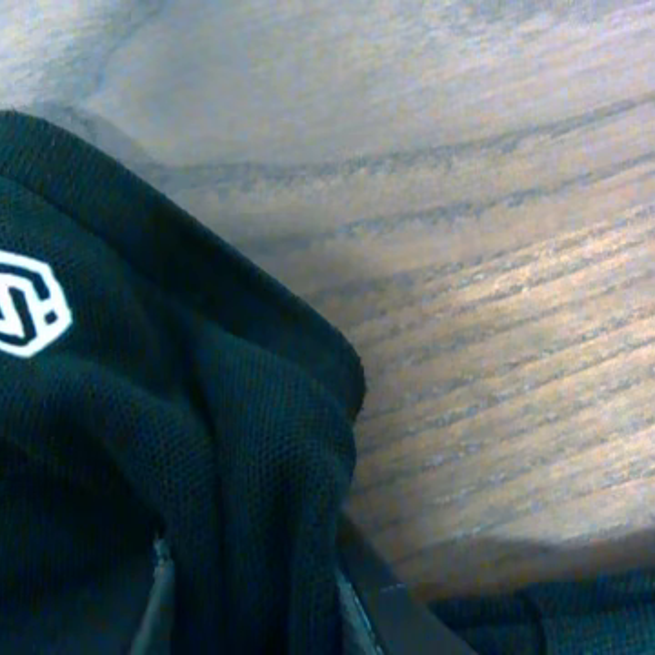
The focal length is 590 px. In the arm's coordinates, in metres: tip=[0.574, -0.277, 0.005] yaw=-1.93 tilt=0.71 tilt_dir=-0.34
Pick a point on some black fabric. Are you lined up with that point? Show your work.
Black fabric: pixel (157, 428)
Where the gripper would land, going straight down: (246, 536)
Error right in the picture ≈ -0.015 m
Error up in the picture ≈ 0.018 m
Picture right, in the arm's axes = (cos(yaw), sin(yaw)) = (cos(-1.93), sin(-1.93)) = (-0.352, -0.936)
Picture up, in the arm's axes = (-sin(yaw), cos(yaw)) = (0.936, -0.352)
Move = error right × picture right + error up × picture up = -0.015 × (-0.352, -0.936) + 0.018 × (0.936, -0.352) = (0.022, 0.008) m
Target = tip + move = (0.574, -0.277) + (0.022, 0.008) = (0.596, -0.269) m
Length of the move = √(0.022² + 0.008²) = 0.023 m
Lined up (within 0.02 m)? 0.023 ≥ 0.02, so no
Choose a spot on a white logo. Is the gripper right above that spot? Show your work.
White logo: pixel (2, 299)
Where the gripper would land, going straight down: (246, 536)
Error right in the picture ≈ -0.042 m
Error up in the picture ≈ 0.039 m
Picture right, in the arm's axes = (cos(yaw), sin(yaw)) = (cos(-1.93), sin(-1.93)) = (-0.352, -0.936)
Picture up, in the arm's axes = (-sin(yaw), cos(yaw)) = (0.936, -0.352)
Move = error right × picture right + error up × picture up = -0.042 × (-0.352, -0.936) + 0.039 × (0.936, -0.352) = (0.051, 0.026) m
Target = tip + move = (0.574, -0.277) + (0.051, 0.026) = (0.625, -0.251) m
Length of the move = √(0.051² + 0.026²) = 0.057 m
Lined up (within 0.02 m)? 0.057 ≥ 0.02, so no
